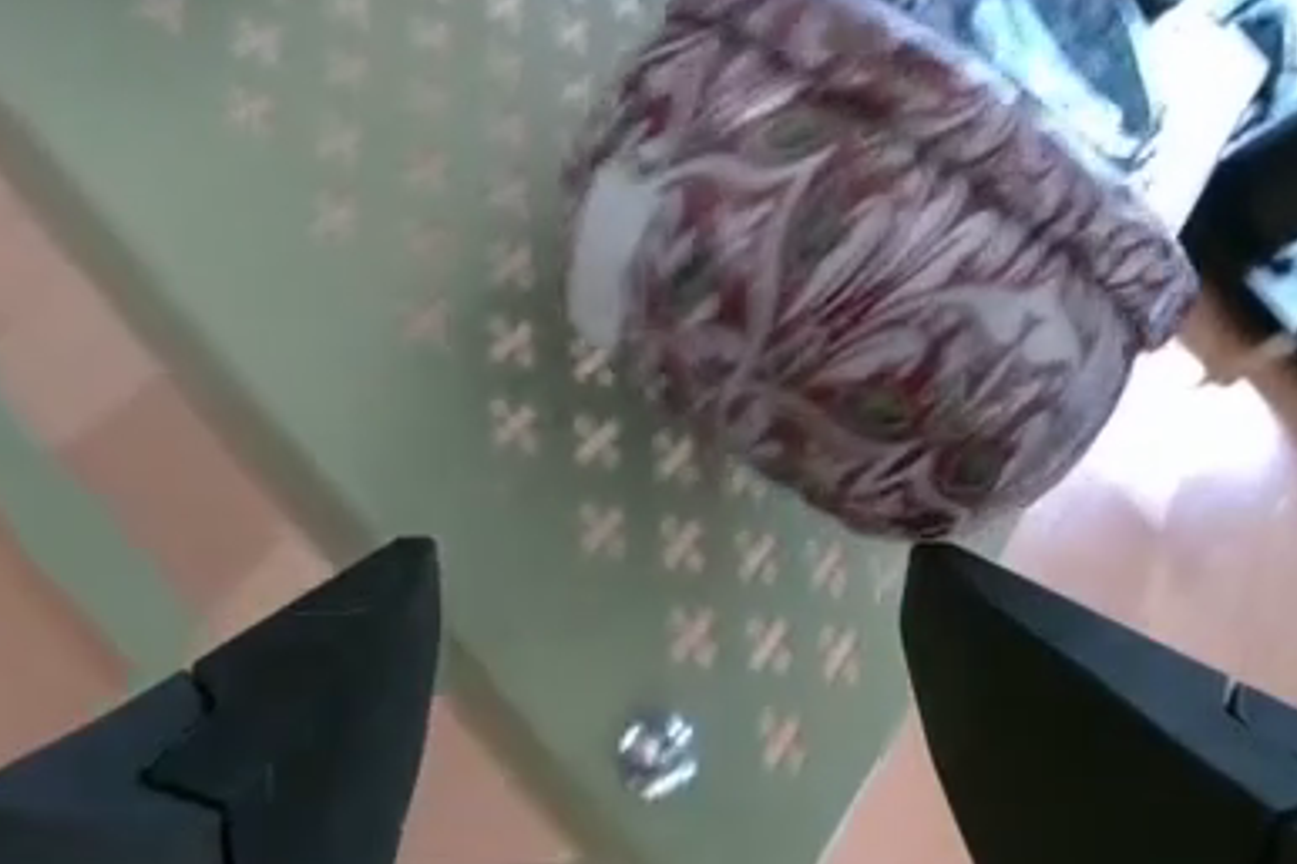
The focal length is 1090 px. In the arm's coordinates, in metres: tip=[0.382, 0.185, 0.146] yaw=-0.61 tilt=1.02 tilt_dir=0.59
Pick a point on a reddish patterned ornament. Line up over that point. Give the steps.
Reddish patterned ornament: pixel (878, 287)
Where the gripper would land: (607, 623)
Offset right in the picture ≈ 0.005 m
Offset up in the picture ≈ 0.021 m
Picture right, in the arm's axes = (cos(yaw), sin(yaw)) = (cos(-0.61), sin(-0.61)) = (0.820, -0.573)
Picture up, in the arm's axes = (-sin(yaw), cos(yaw)) = (0.573, 0.820)
Move = offset right × picture right + offset up × picture up = 0.005 × (0.820, -0.573) + 0.021 × (0.573, 0.820) = (0.016, 0.014) m
New position = tip + move = (0.382, 0.185) + (0.016, 0.014) = (0.398, 0.199) m
Distance to move = √(0.016² + 0.014²) = 0.021 m
Already lined up (within 0.02 m)? 0.021 ≥ 0.02, so no
